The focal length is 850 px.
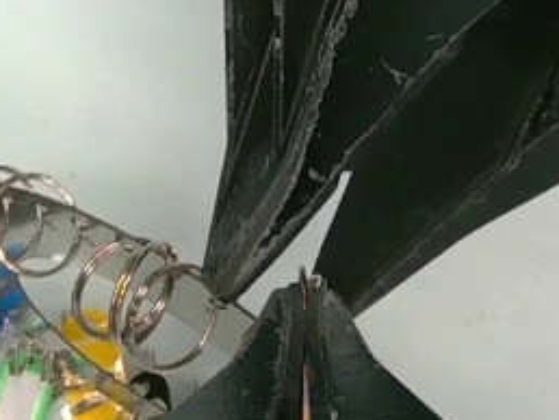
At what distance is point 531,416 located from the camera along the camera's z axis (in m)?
0.402

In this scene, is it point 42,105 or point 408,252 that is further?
point 42,105

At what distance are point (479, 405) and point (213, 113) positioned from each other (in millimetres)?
183

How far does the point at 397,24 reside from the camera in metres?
0.116

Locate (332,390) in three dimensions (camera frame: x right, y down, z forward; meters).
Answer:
(0.006, 0.021, 0.096)

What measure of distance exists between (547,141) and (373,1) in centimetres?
3.9

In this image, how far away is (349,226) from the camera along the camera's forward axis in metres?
0.169

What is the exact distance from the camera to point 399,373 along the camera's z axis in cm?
38.1

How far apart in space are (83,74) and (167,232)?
7.6 cm

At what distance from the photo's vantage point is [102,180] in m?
0.351

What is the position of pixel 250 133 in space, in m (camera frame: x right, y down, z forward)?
(-0.005, -0.014, 0.158)

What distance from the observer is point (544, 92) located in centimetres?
13.2

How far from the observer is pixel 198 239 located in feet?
1.180

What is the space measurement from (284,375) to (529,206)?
1.188ft

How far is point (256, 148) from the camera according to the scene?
6.09 inches

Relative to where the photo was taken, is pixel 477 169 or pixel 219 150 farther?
pixel 219 150

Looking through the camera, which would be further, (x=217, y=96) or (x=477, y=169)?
(x=217, y=96)

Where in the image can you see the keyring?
(46, 250)
